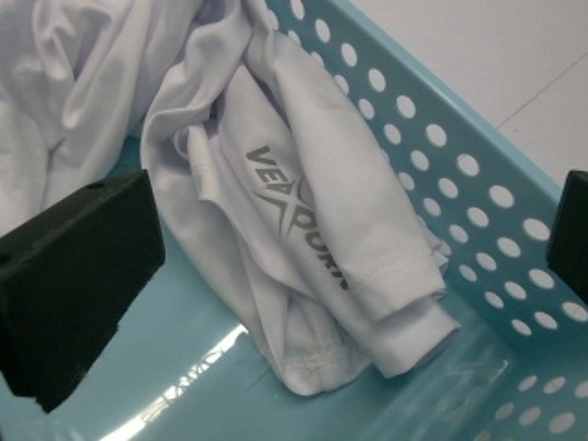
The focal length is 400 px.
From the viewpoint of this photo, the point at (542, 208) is 0.12 m away.
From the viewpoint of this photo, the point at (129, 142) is 0.21 m away.
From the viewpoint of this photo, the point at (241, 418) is 0.16 m away.
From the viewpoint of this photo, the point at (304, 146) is 0.15 m away.
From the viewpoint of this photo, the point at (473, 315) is 0.18 m away.
